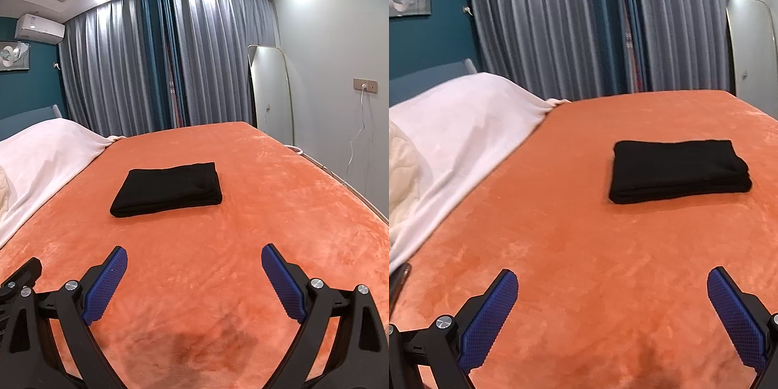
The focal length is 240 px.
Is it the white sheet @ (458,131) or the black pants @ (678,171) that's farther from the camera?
the white sheet
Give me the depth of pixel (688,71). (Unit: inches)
69 in
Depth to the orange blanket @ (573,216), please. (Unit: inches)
20 in
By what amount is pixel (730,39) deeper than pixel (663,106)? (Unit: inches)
12 in
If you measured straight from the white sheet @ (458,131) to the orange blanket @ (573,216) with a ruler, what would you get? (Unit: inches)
22 in
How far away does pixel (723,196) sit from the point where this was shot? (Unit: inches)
18 in
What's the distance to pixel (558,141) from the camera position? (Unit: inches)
38 in
